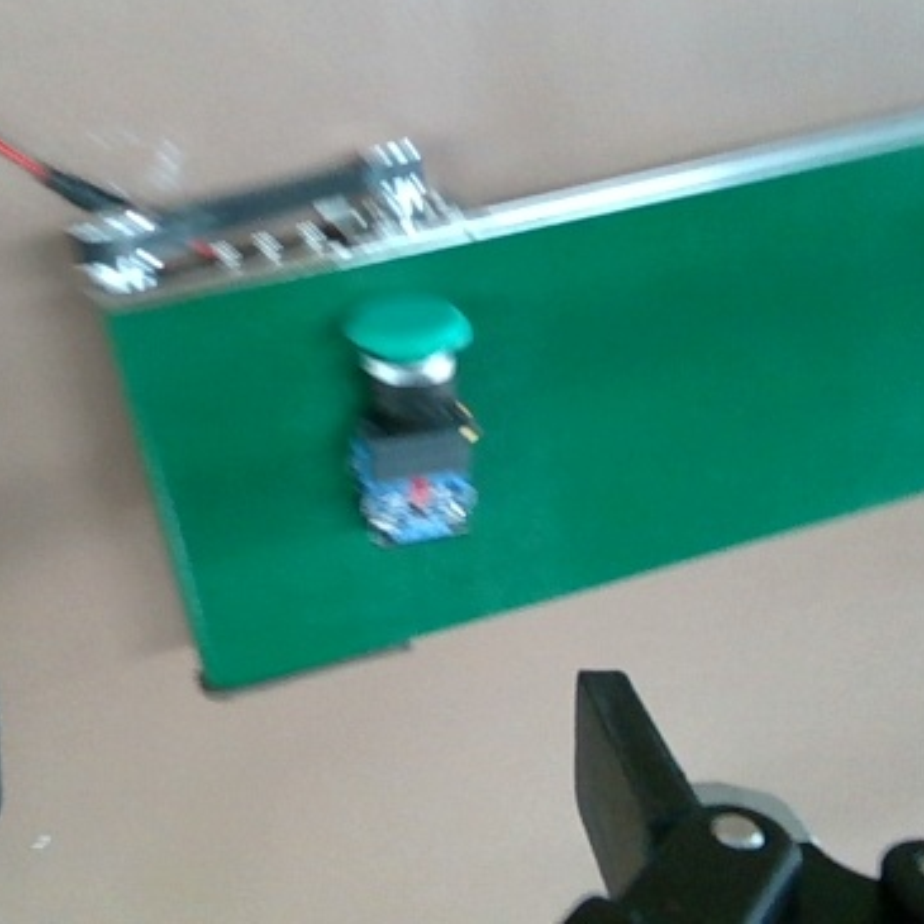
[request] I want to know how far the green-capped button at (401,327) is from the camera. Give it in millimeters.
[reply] approximately 328 millimeters
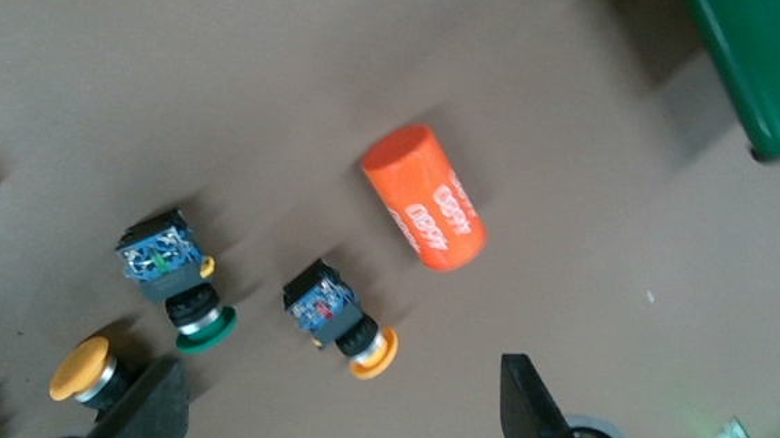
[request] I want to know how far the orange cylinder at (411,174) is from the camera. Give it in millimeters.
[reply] approximately 297 millimeters
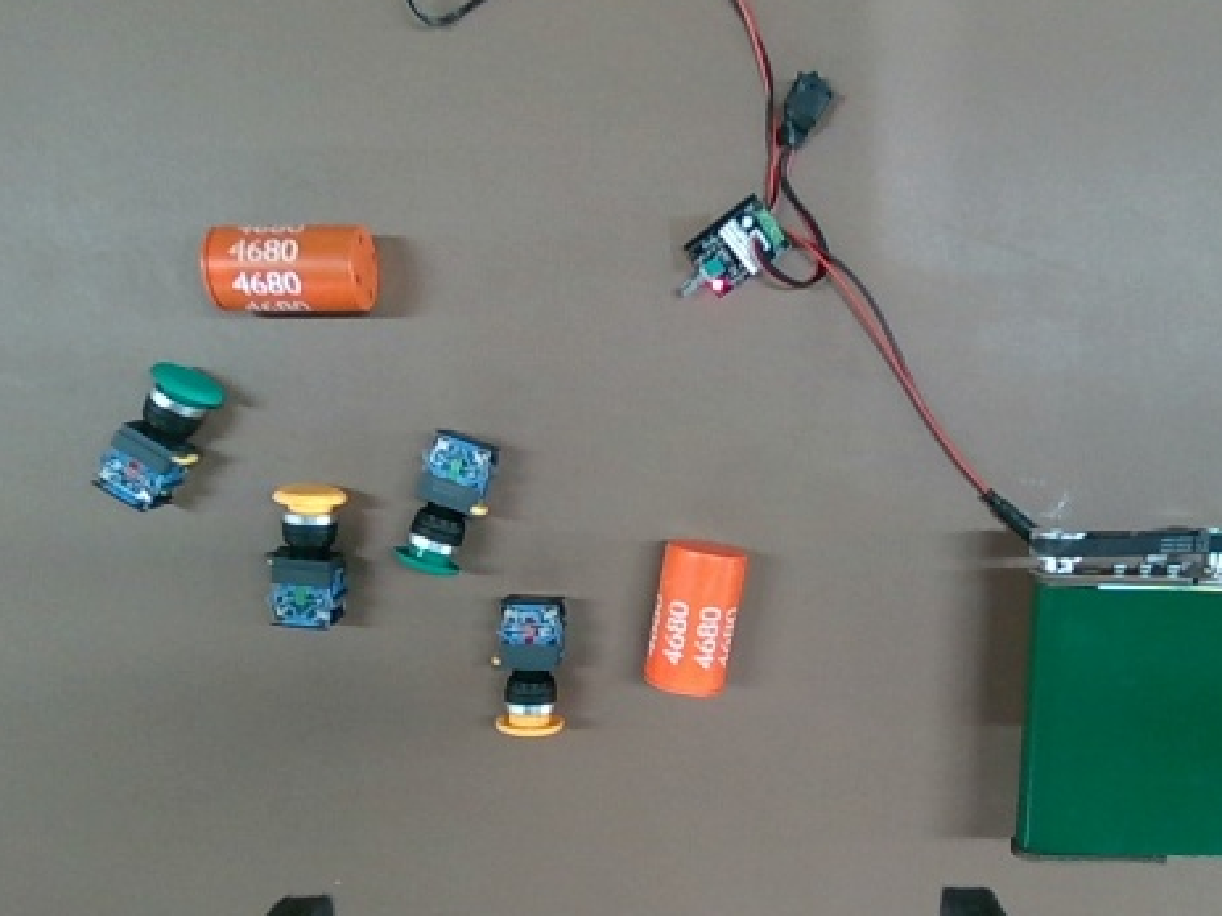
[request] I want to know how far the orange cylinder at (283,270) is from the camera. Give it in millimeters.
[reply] approximately 533 millimeters
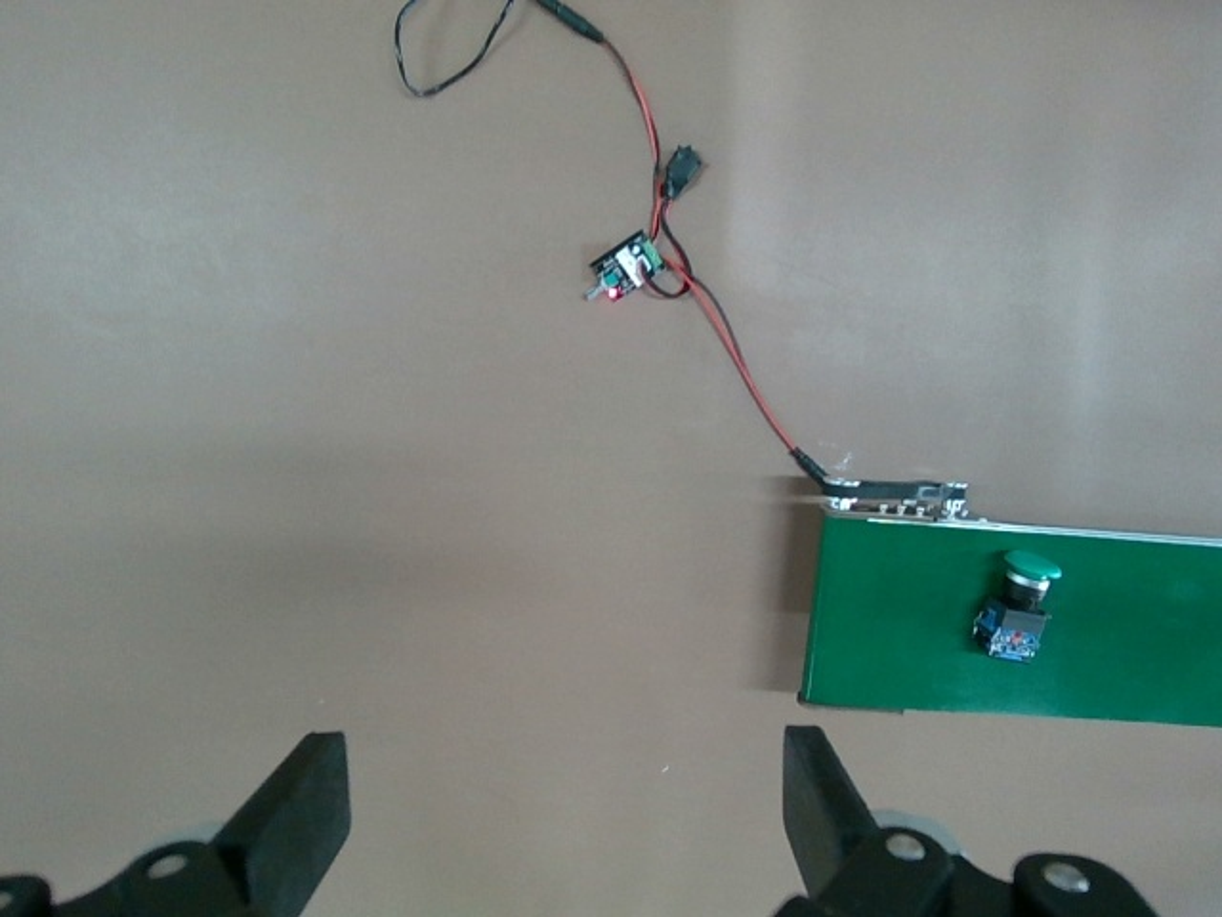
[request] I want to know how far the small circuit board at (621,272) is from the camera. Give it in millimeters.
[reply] approximately 578 millimeters
